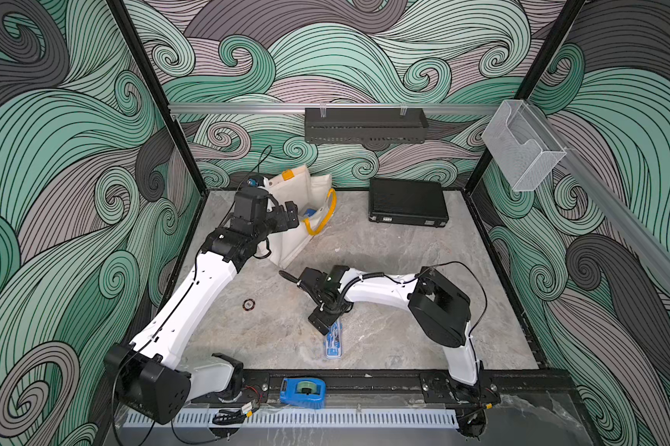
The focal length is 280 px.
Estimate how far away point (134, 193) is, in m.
0.836
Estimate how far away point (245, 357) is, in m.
0.803
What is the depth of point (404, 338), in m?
0.838
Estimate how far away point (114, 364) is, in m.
0.383
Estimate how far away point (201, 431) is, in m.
0.690
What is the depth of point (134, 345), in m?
0.399
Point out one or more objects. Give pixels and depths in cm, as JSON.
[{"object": "black ribbed hard case", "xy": [389, 195], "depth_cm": 113.1}, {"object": "black poker chip", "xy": [249, 304], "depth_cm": 90.0}]
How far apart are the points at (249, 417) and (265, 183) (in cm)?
59.4
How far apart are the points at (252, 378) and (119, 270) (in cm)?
47.5
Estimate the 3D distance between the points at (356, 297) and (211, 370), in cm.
33.0
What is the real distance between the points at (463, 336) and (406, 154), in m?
0.806
